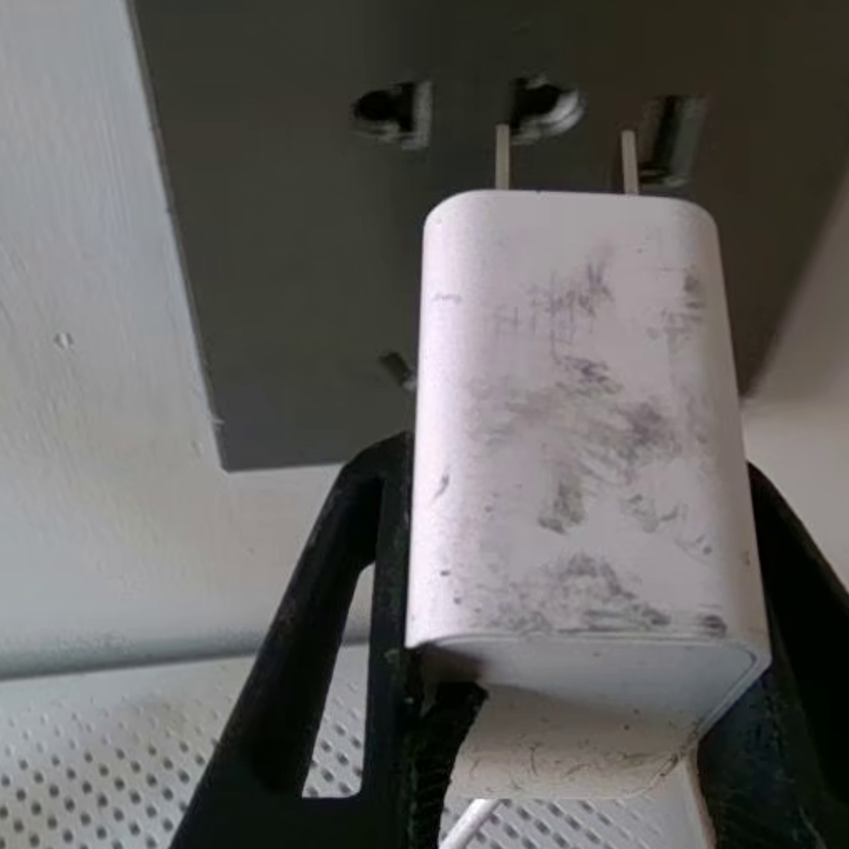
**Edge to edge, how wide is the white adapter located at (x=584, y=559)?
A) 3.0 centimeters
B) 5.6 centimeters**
A

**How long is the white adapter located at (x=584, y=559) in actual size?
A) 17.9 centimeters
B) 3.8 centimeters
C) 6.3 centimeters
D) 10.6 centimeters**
C

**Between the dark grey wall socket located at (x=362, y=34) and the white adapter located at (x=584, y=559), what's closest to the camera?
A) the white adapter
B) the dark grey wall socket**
A

